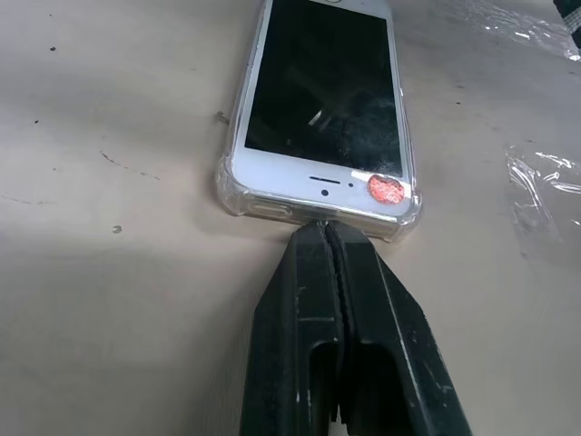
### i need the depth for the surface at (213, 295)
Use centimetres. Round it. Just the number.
9

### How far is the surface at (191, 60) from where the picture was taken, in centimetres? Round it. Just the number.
13

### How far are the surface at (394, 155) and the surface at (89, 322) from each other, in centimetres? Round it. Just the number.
10

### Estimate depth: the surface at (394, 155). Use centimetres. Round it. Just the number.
11

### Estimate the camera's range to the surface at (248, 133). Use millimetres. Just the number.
107

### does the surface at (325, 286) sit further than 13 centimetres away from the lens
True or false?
False.

